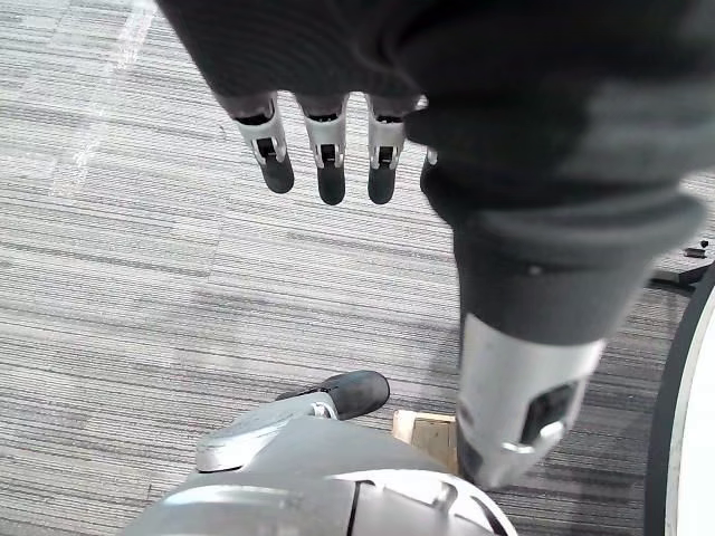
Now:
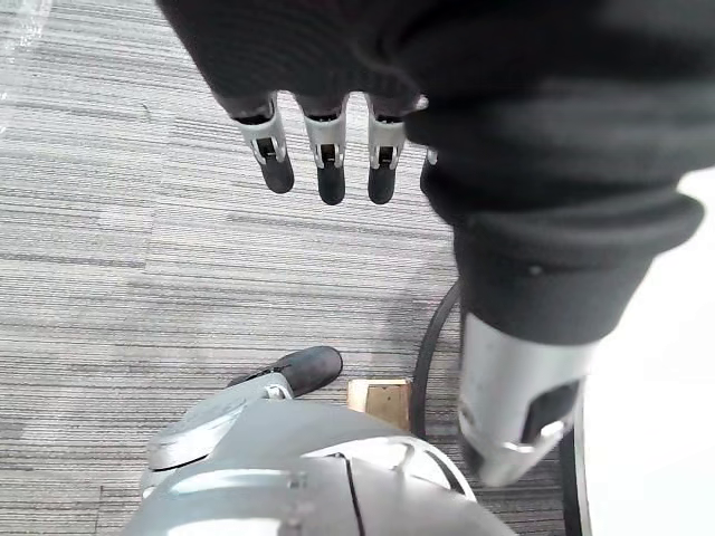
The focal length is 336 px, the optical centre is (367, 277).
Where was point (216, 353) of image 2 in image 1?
[266, 366]
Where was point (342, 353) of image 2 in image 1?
[390, 380]
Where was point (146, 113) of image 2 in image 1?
[222, 133]
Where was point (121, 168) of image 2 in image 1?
[196, 183]
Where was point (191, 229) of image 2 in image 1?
[253, 244]
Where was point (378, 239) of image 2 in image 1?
[432, 264]
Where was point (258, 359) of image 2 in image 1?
[306, 376]
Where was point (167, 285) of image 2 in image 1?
[227, 295]
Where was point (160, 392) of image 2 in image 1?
[211, 399]
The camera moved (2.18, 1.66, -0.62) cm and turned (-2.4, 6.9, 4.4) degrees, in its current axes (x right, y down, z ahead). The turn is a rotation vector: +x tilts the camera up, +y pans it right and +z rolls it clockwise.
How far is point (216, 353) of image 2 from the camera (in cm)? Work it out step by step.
Same point in image 1: (266, 366)
Lens distortion: small
Corrected for the turn = (266, 366) rotated by (2.4, -6.9, -4.4) degrees = (228, 364)
Parallax in x = 228 − 216 = 12 px
Pixels from centre = 228 − 367 = -139 px
Depth = (focal length × move right − pixels from centre × move ahead) ÷ parallax = (336 × 2.18 − (-139) × (-0.62)) ÷ 12 = (732.48 − 86.18) ÷ 12 = 646.3 ÷ 12 = 53.9 cm
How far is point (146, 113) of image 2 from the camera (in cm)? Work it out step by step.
Same point in image 1: (222, 133)
Lens distortion: small
Corrected for the turn = (222, 133) rotated by (2.4, -6.9, -4.4) degrees = (155, 120)
Parallax in x = 155 − 146 = 9 px, too small to triangulate
Depth ≈ 61.7 cm
